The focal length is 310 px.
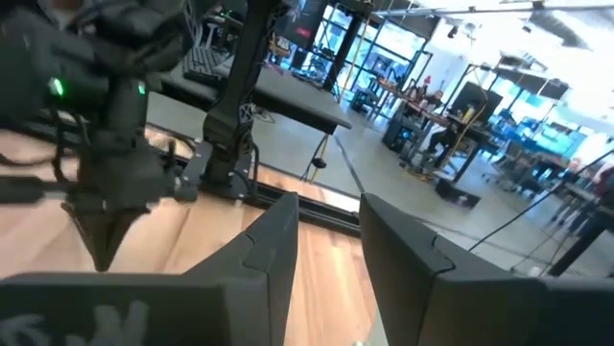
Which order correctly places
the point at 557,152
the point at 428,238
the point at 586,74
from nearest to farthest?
the point at 428,238, the point at 586,74, the point at 557,152

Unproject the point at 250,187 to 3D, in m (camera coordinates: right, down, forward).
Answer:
(-0.109, 0.027, 0.631)

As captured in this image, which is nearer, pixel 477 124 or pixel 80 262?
pixel 80 262

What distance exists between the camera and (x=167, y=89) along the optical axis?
920 millimetres

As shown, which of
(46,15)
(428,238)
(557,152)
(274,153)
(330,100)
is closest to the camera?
(428,238)

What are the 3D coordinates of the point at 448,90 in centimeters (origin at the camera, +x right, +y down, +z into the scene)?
(227.2, -131.5, 485.9)

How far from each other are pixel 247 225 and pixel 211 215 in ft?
0.214

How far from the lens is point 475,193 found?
4319 mm

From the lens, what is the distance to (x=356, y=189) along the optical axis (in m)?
3.298

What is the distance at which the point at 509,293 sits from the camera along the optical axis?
4.0 centimetres

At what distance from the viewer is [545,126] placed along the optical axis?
14.891ft

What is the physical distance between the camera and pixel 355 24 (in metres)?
1.290

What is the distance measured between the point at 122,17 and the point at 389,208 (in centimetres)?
31.8

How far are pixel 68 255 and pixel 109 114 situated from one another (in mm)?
201

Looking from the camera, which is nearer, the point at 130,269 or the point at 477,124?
the point at 130,269

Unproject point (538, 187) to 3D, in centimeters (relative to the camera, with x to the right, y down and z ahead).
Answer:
(362.6, 20.9, 474.4)

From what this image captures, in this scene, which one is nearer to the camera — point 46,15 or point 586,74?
point 46,15

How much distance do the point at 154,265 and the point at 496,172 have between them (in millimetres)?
5550

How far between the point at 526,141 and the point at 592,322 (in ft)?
18.815

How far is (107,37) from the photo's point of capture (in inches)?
11.36

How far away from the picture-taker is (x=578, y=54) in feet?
13.565

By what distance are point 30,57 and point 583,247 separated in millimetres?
3355

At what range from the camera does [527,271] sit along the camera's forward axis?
3.004 meters
